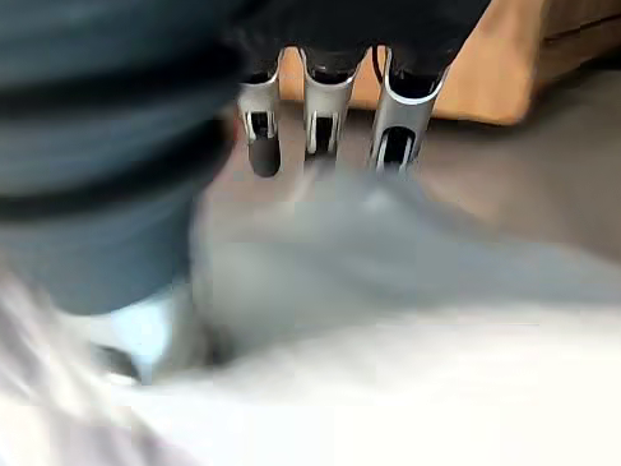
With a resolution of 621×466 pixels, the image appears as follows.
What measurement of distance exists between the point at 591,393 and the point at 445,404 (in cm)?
4.3

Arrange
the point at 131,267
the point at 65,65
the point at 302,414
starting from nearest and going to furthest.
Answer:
the point at 65,65 < the point at 131,267 < the point at 302,414

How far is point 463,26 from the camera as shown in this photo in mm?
80

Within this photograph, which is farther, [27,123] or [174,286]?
[174,286]

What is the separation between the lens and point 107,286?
0.08m

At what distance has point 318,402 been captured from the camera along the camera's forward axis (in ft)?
0.38

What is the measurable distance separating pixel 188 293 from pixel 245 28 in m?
0.06

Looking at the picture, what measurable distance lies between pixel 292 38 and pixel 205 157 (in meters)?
0.03

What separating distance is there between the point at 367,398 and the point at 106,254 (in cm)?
8.6

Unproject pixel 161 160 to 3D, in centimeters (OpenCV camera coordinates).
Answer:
(-2.5, -1.2, 6.2)

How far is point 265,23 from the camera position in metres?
0.07

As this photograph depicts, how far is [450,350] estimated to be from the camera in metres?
0.13

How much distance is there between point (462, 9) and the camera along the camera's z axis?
0.250 feet

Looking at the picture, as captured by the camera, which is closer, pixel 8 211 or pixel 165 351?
pixel 8 211

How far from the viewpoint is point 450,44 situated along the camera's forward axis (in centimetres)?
8.6

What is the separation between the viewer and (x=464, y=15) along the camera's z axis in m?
0.08

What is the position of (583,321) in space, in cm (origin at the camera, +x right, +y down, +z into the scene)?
(9.1, 3.0, 13.5)

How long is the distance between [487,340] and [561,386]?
0.91 inches

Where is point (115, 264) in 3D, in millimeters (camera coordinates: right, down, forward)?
(-37, 6, 72)

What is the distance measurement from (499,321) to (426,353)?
1.14 inches

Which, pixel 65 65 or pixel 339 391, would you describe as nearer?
pixel 65 65

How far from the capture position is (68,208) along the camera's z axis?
0.192 ft

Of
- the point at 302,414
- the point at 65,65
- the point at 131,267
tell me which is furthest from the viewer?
the point at 302,414
